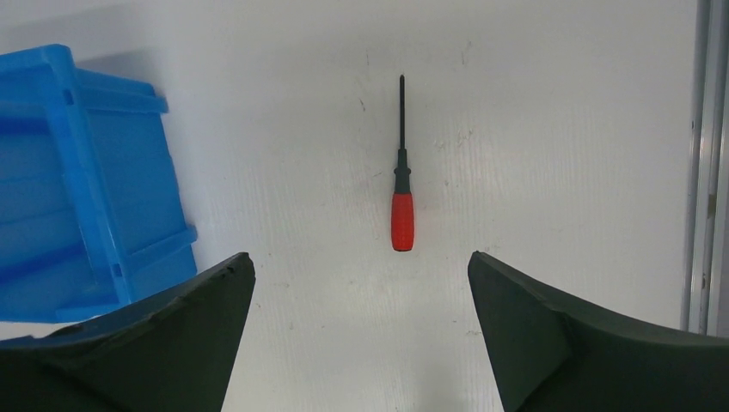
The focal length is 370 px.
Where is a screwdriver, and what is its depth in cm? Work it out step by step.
Location: (403, 216)
Endpoints: (402, 75), (402, 251)
Span in the image = 251 - 75 = 176 px
Physical span ≈ 16.5 cm
Depth = focal length × physical span / span in the image = 370 × 16.5 / 176 = 34.7 cm
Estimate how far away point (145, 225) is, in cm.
33.2
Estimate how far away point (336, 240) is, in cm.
38.6
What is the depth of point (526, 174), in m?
0.351
